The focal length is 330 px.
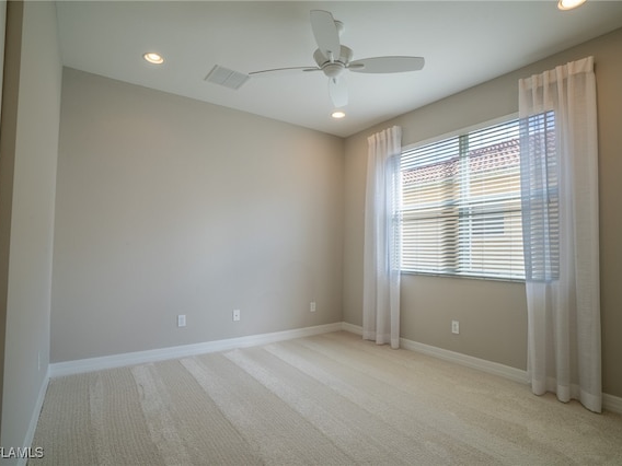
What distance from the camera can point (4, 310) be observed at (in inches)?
55.3

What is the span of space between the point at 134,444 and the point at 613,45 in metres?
4.27

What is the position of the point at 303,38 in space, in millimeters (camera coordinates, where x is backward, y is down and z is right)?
(-2584, -1531, -54)

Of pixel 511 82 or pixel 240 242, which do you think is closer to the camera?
pixel 511 82

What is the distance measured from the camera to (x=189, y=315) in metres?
3.60

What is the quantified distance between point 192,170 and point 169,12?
162cm

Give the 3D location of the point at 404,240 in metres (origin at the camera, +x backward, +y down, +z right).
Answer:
(-3.95, 0.09, 1.14)

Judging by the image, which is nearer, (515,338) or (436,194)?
(515,338)

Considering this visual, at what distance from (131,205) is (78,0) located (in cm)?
170

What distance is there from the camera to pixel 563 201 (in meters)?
2.56

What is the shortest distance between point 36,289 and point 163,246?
1.43 metres

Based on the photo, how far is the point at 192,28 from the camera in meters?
2.50

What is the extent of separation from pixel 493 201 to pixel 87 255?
3883 mm

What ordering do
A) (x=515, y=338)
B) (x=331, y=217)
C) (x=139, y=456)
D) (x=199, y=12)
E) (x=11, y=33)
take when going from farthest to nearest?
1. (x=331, y=217)
2. (x=515, y=338)
3. (x=199, y=12)
4. (x=139, y=456)
5. (x=11, y=33)

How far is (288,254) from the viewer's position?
4360 millimetres

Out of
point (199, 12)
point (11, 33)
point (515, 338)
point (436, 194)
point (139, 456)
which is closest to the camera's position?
point (11, 33)

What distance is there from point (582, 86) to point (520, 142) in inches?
21.6

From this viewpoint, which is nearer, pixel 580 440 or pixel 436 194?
pixel 580 440

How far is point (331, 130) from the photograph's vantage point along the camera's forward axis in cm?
467

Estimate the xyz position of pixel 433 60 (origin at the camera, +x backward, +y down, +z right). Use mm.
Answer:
(-2846, -1510, 1071)

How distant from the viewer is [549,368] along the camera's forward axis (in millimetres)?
2662

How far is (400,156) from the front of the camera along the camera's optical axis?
13.2 feet

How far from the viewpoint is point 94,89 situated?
3176mm
